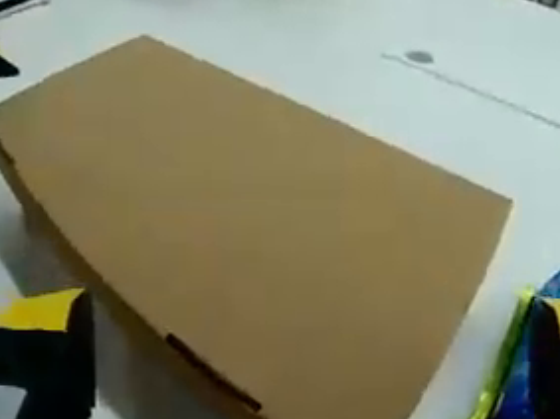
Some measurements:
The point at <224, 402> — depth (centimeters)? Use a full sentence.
Seen from the camera, the point at <224, 402> lies at a depth of 16 centimeters.
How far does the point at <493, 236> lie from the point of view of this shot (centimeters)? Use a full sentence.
Measured from the camera, the point at <493, 236> is 18 centimeters away.
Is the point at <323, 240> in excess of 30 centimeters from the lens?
no
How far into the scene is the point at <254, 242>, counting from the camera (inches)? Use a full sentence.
From where the picture was taken, the point at <254, 242> is about 7 inches away.
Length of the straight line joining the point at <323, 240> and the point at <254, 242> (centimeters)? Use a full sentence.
distance from the point at <323, 240> to the point at <254, 242> is roughly 3 centimeters
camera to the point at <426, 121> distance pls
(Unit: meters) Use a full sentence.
The z-distance from the camera to the point at <426, 121> is 0.40 meters.
